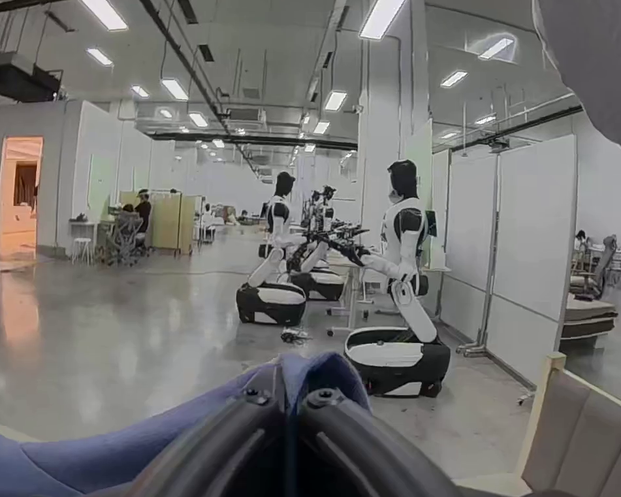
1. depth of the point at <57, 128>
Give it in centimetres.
566.8cm
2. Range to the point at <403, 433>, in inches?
75.0in
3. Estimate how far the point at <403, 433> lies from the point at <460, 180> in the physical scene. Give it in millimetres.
2702mm
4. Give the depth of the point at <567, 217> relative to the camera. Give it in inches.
81.2in
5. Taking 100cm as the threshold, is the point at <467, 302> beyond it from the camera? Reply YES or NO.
YES
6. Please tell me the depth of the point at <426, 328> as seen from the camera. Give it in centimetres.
243.6cm
